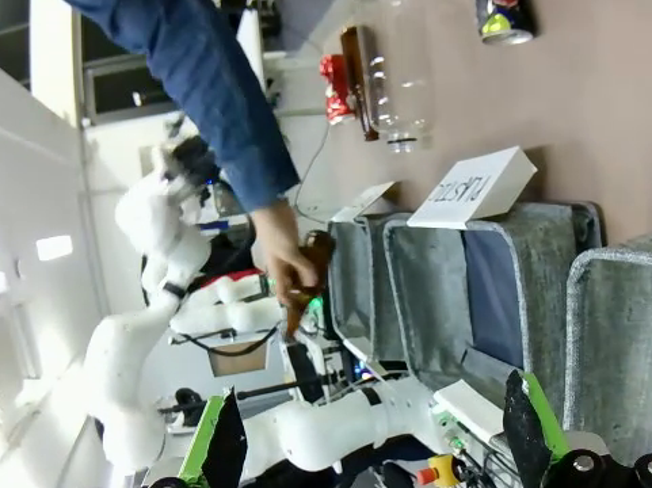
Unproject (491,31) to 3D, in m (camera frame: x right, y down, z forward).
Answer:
(0.152, -0.202, 0.418)

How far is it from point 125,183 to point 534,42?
5.673m

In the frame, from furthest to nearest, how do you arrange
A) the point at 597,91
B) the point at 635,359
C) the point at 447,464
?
1. the point at 447,464
2. the point at 597,91
3. the point at 635,359

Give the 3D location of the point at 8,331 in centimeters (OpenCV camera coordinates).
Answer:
(-204.2, 51.8, 268.8)

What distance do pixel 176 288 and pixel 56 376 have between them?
3058mm

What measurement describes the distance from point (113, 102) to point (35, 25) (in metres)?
1.377

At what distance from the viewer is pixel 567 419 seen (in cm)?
32.0

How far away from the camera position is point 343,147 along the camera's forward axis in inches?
41.12

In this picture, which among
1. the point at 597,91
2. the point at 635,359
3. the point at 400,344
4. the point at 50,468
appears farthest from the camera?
the point at 50,468

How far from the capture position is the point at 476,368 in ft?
2.014

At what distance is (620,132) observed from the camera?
34.7 centimetres

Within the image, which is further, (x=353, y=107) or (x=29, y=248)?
(x=29, y=248)

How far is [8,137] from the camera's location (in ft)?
10.617

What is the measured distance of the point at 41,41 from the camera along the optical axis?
459.8 cm

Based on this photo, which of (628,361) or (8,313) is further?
(8,313)

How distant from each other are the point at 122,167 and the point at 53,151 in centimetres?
112.9

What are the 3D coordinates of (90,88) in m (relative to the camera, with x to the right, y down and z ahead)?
(-2.804, -1.873, 5.250)

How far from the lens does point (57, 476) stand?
269.9 centimetres

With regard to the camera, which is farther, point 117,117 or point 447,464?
point 117,117

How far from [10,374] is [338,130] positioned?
2.685 meters

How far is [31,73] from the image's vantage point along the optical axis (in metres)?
4.568

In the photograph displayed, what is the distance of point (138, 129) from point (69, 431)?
11.671 feet

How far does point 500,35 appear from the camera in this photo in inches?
16.79
